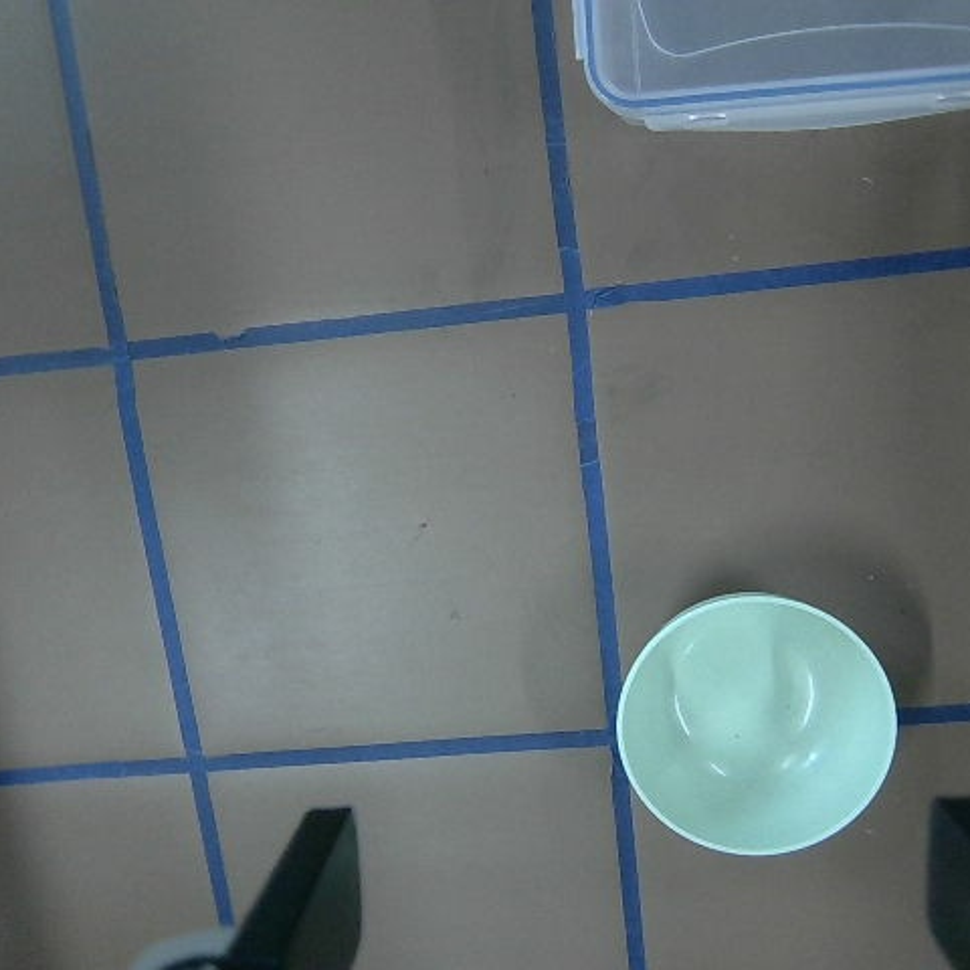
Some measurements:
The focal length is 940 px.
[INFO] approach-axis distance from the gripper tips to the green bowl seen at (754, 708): 13.4 inches.
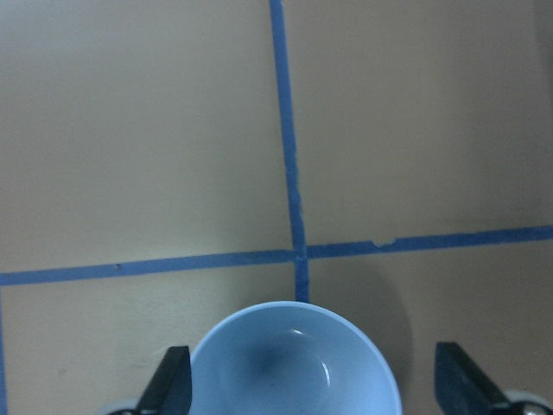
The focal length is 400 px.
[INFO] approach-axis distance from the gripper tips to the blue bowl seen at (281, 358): 5.1 inches.
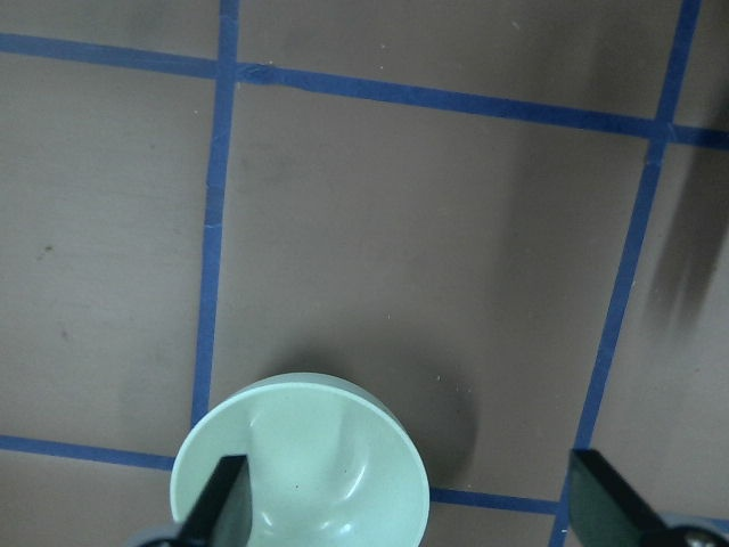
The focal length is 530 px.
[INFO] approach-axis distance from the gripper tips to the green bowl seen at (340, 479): 6.4 inches.
